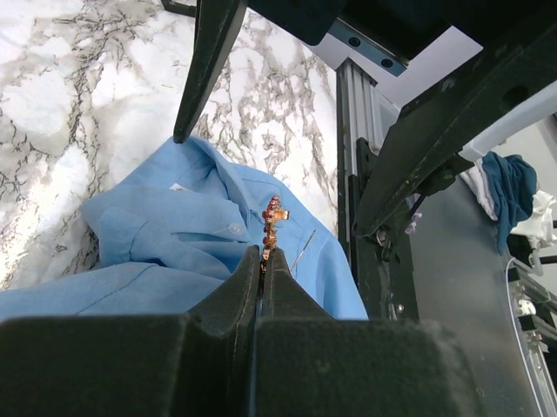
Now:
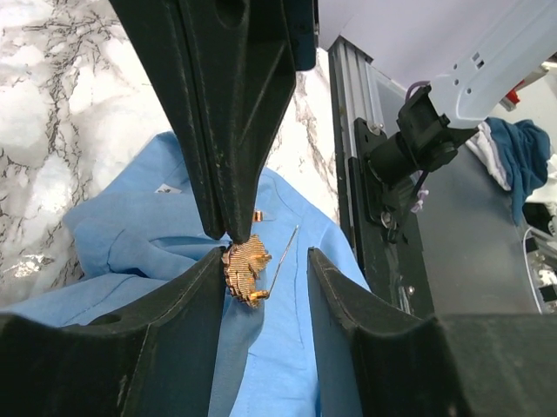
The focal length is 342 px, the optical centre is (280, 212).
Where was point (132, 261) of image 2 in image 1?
[155, 251]
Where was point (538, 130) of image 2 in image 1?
[526, 166]
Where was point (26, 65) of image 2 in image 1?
[54, 56]
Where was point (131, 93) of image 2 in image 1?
[151, 93]
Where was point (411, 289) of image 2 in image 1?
[400, 307]
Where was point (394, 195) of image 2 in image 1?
[390, 215]
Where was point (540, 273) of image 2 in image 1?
[520, 302]
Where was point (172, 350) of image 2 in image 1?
on the gripper
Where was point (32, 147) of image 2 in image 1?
[54, 135]
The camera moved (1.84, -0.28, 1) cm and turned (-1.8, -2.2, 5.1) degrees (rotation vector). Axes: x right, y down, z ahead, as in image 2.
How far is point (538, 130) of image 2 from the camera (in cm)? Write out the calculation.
In image 1: (526, 166)
Lens distortion: small
With the camera's turn undone = (526, 166) rotated by (1.8, 2.2, -5.1) degrees = (542, 130)
Disparity in x = 542 − 538 = 4 px, too small to triangulate
Estimated depth ≈ 78.0 cm
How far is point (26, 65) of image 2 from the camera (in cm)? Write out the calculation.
In image 1: (54, 56)
Lens distortion: small
With the camera's turn undone = (54, 56) rotated by (1.8, 2.2, -5.1) degrees = (56, 67)
Disparity in x = 56 − 26 = 30 px
Pixels from centre = 56 − 280 = -224 px
Depth = (focal length × move right − pixels from centre × move ahead) / disparity = (342 × 1.84 − (-224) × 1) / 30 = (629.28 − (-224)) / 30 = 853.28 / 30 = 28.4 cm
